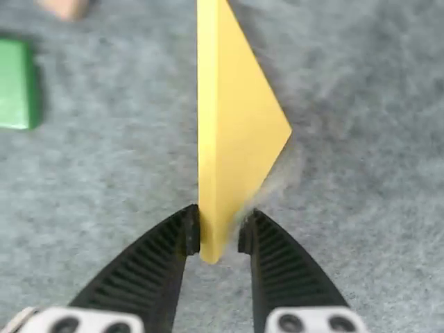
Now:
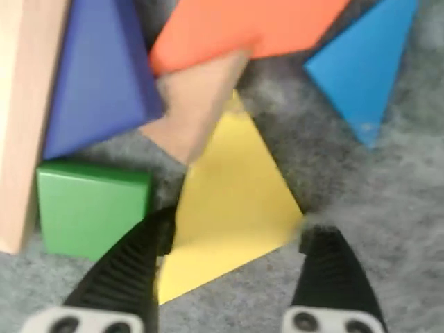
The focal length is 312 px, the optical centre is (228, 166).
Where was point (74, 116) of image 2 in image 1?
out of view
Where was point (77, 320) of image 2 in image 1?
on the gripper
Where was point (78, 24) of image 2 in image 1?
out of view
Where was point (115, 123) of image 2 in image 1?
out of view
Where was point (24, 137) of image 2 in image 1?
out of view
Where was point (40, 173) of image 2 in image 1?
out of view
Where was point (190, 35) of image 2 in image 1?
out of view
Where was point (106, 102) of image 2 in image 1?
out of view
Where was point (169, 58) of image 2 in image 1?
out of view
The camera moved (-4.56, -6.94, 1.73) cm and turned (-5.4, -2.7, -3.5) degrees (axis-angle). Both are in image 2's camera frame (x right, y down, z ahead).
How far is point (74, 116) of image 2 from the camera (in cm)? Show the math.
Match in image 1: out of view, so can't triangulate
Estimated depth ~ 9.2 cm
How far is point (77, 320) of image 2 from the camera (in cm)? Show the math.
Match in image 1: it moves with the camera, so can't triangulate
Estimated depth ~ 7.4 cm
